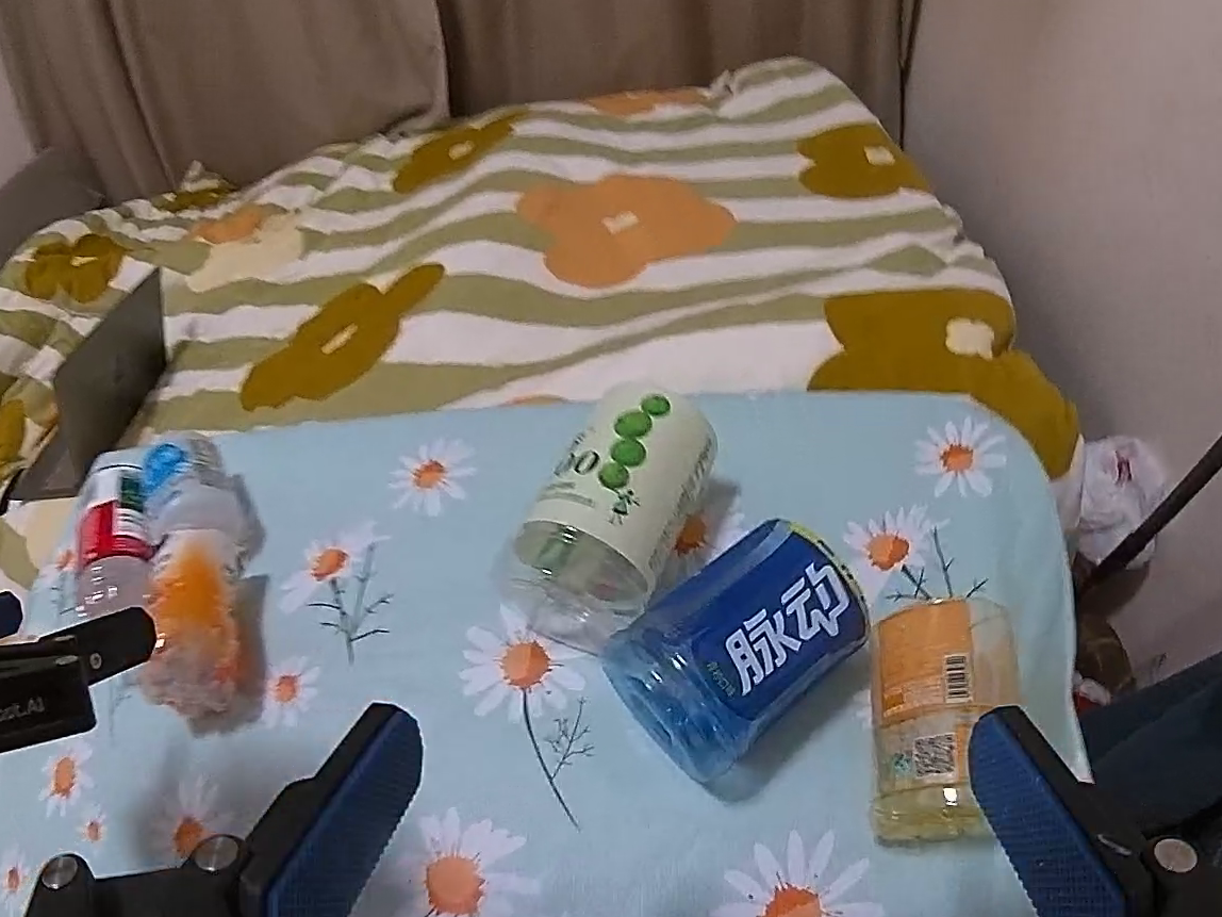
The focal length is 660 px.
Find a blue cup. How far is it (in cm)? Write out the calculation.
Pixel: (747, 644)
Opposite edges: (684, 578), (792, 705)
Apparent size = sqrt((792 - 684)^2 + (705 - 578)^2) = 167 px
True size ≈ 6.1 cm
Depth = focal length * true size / apparent size = 660 * 6.1 / 167 = 24.1 cm
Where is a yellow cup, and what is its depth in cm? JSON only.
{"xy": [939, 719], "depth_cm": 20.2}
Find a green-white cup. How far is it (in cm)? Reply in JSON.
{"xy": [620, 506], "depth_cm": 25.7}
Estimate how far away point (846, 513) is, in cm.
32.2
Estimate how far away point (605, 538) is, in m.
0.248
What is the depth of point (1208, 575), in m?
0.530
